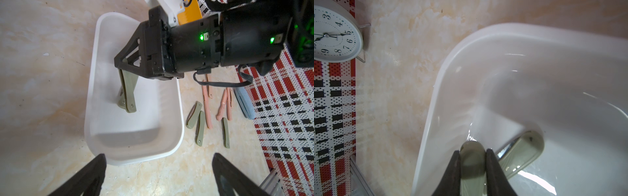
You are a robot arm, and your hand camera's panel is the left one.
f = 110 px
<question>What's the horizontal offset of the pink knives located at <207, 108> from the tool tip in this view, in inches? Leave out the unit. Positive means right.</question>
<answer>6.6</answer>
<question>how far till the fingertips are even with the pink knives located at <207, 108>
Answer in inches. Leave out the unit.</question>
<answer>10.0</answer>
